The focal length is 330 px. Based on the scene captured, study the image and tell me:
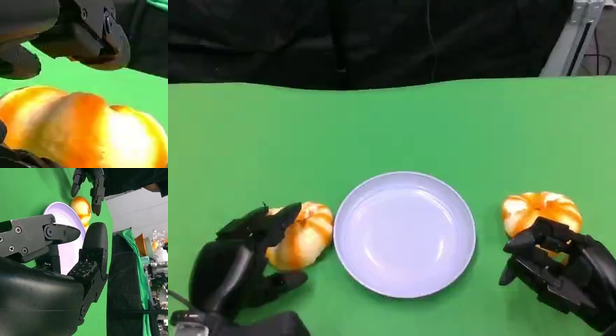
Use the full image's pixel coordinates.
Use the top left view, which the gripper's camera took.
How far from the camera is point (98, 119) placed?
144mm

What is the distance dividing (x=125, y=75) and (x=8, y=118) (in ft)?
1.058

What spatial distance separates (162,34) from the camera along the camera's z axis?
0.826 metres

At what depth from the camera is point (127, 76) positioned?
0.459m

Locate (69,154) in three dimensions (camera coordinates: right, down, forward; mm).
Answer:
(-6, 30, 135)

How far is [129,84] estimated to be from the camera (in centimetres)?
42.0

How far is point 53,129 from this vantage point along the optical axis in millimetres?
140

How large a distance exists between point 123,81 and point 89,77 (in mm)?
47

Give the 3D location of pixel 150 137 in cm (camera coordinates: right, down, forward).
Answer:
(3.3, 2.7, 16.4)

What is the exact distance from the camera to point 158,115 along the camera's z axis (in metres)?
0.331

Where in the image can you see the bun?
(86, 138)

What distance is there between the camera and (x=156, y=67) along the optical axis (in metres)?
0.854

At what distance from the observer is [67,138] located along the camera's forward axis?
137 mm
